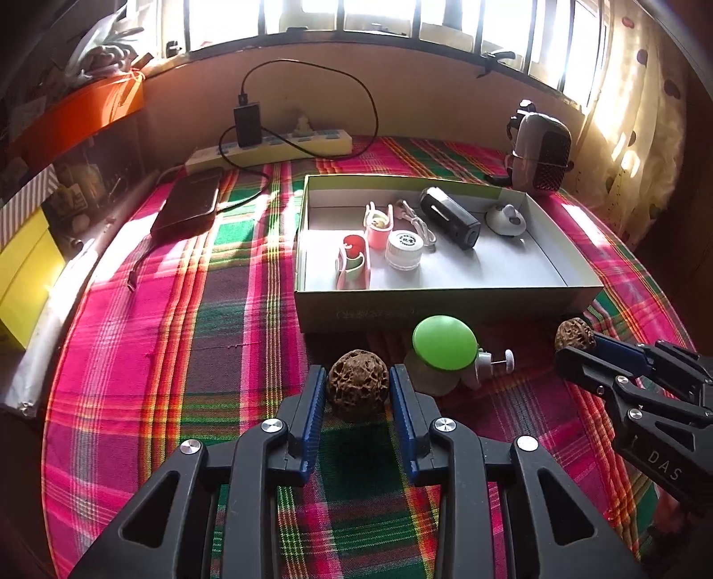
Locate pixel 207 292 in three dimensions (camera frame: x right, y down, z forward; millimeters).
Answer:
(-110, -7, 182)

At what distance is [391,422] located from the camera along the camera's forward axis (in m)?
0.130

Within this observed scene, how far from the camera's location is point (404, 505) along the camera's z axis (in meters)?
0.102

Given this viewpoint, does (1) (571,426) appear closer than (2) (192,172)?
Yes

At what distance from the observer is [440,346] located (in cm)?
12.5

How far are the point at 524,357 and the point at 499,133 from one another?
0.576 meters

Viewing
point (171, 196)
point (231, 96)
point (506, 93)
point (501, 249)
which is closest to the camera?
point (501, 249)

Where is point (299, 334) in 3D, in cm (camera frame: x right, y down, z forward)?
(-3.4, 1.9, 16.2)

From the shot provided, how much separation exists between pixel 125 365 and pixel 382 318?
6.98 inches

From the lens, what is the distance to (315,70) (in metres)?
0.349

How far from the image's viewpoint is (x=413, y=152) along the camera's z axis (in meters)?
0.405

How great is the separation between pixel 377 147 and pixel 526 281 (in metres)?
0.340

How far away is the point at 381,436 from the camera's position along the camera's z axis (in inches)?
4.93

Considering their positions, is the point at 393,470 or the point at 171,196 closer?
the point at 393,470

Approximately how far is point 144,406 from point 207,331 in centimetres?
6.7

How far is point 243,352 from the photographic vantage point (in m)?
0.152

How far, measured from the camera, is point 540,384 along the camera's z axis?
0.470 ft

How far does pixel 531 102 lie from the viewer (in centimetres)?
27.4

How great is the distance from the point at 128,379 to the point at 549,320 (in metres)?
0.308

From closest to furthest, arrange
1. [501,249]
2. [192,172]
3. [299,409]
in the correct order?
[299,409], [501,249], [192,172]

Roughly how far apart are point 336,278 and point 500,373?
120 millimetres

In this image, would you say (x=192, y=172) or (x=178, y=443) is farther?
(x=192, y=172)

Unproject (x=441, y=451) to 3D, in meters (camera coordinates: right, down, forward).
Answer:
(0.025, 0.044, 0.070)
